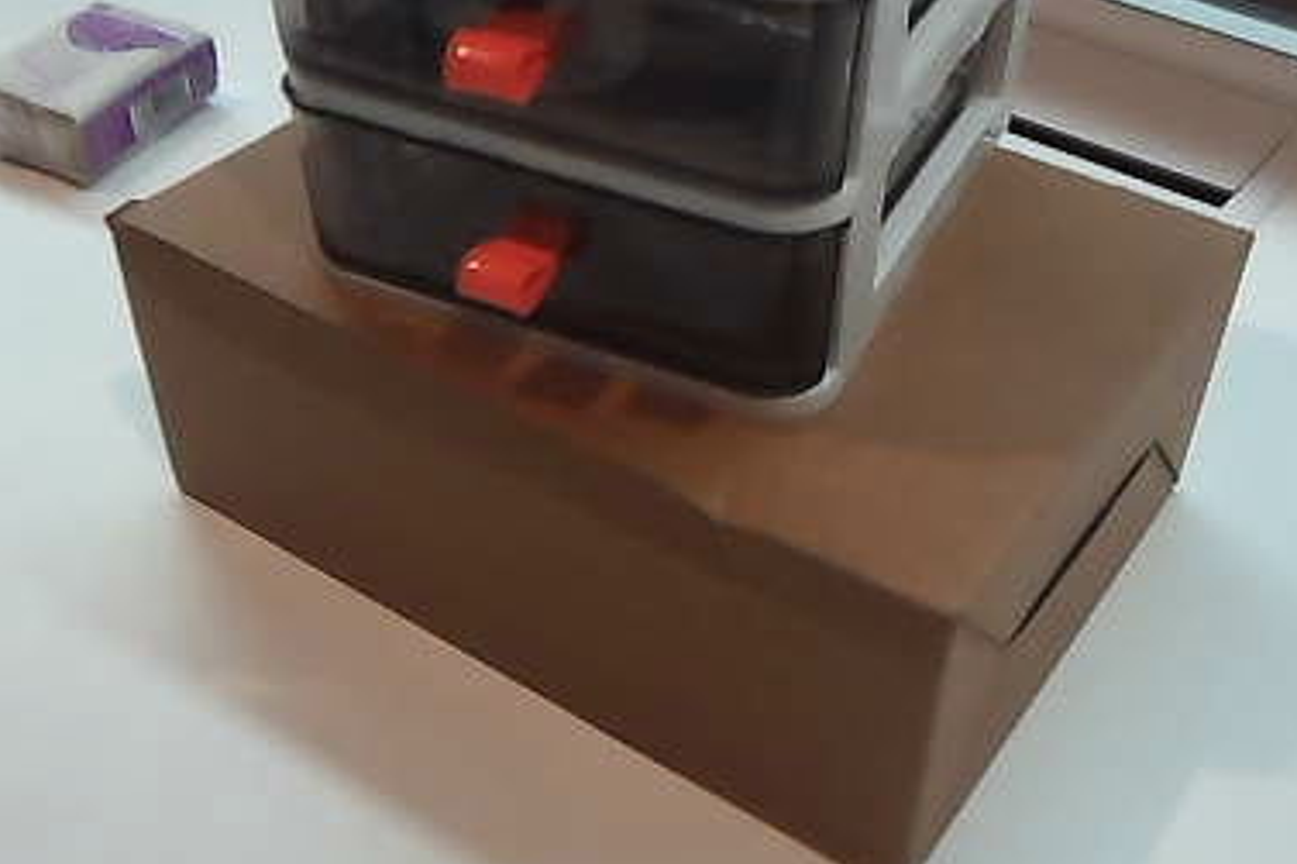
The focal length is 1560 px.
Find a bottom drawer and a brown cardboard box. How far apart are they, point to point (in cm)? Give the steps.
Bottom drawer: at (676, 290), depth ≈ 32.6 cm
Brown cardboard box: at (813, 610), depth ≈ 31.8 cm
Difference across the image ≈ 7.2 cm
Depth difference = 32.6 - 31.8 = 0.8 cm
Straight-line distance = √(difference across the image² + depth difference²) = √(7.2² + 0.8²) = 7.2 cm
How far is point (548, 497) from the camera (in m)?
0.345
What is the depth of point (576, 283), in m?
0.335
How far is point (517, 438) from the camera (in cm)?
34.1
